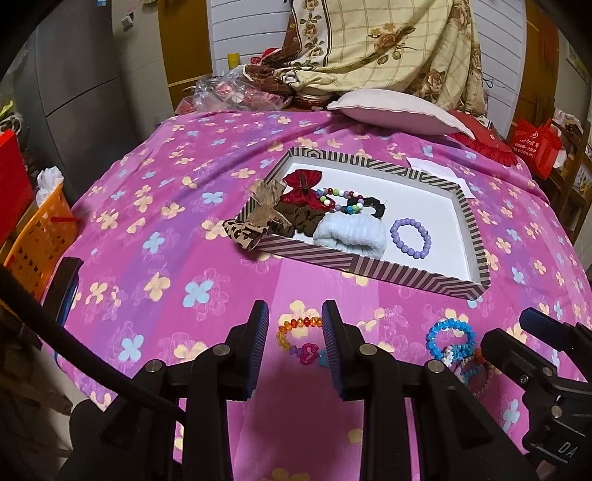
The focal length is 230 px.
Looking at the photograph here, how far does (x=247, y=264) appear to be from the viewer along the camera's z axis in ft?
0.897

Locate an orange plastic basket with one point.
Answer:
[41,241]

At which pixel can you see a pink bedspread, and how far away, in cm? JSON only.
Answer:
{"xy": [155, 229], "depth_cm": 31.3}

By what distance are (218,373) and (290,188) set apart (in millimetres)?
333

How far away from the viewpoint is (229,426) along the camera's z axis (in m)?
0.153

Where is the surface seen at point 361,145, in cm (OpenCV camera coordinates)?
(15.2, -24.2, 48.1)

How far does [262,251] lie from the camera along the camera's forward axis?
28.5 cm

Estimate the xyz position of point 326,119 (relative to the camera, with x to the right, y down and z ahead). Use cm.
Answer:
(8.8, -37.5, 58.2)

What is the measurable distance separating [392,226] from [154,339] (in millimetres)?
337

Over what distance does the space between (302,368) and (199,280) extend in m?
0.157

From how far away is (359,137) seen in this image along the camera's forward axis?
0.508 m

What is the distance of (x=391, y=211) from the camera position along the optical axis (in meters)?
0.330

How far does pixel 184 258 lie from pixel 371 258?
23.2 cm

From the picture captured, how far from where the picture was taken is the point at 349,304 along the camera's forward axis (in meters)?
0.236

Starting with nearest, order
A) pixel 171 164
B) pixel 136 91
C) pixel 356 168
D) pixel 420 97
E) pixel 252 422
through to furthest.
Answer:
pixel 252 422, pixel 356 168, pixel 171 164, pixel 420 97, pixel 136 91

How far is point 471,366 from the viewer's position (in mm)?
171

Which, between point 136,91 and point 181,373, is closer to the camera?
point 181,373

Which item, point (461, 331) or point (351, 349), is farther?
point (461, 331)

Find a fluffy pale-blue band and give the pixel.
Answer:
[350,235]

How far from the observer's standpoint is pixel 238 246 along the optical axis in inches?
11.46

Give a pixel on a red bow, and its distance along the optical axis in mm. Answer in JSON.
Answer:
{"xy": [302, 191], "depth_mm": 338}
